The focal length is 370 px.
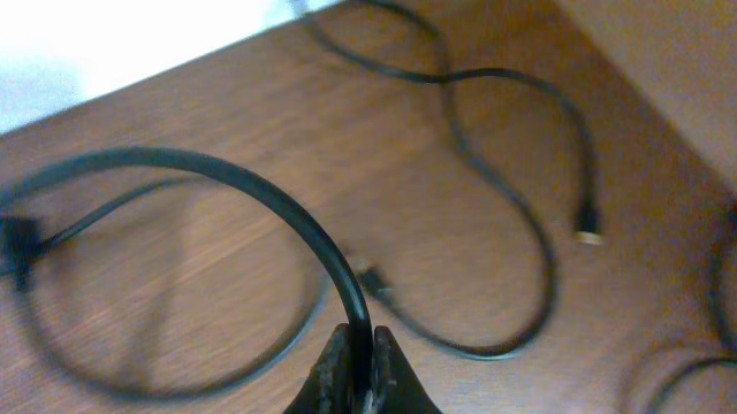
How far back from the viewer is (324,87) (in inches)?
11.26

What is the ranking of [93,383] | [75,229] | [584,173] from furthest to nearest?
[584,173] > [75,229] > [93,383]

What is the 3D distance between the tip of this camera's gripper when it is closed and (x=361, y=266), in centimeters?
14.5

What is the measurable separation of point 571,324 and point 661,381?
0.065m

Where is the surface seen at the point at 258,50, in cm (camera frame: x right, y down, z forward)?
(-8.4, -12.3, 29.1)

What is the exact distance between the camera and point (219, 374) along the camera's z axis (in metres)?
0.213

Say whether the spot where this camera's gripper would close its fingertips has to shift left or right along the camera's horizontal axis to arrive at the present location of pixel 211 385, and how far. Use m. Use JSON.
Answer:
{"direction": "left", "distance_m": 0.087}

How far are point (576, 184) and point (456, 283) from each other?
126mm

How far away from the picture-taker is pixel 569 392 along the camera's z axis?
0.229 metres

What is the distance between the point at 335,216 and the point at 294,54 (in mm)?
138

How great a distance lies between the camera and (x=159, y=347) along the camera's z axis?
214mm

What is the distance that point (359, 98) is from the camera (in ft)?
0.939

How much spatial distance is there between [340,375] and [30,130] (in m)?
0.298

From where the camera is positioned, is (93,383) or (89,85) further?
(89,85)

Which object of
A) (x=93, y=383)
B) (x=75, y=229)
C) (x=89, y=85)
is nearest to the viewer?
(x=93, y=383)

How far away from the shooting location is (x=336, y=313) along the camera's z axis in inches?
9.07

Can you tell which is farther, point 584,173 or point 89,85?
point 584,173

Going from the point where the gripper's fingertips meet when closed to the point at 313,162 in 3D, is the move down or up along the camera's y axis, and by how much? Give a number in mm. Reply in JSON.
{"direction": "up", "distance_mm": 66}

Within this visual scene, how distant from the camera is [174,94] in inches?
10.64

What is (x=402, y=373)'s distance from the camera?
0.067 m

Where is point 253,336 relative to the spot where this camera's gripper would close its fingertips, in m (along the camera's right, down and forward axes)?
(-0.066, 0.043, 0.127)

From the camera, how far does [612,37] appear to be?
1.072 ft

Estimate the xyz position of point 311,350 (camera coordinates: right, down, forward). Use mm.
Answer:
(-32, 86, 222)

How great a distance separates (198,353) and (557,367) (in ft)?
0.719

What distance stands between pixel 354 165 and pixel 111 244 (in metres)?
0.163

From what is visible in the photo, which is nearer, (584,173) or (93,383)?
(93,383)

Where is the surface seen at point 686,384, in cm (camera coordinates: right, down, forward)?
(20.7, 11.5, 23.9)
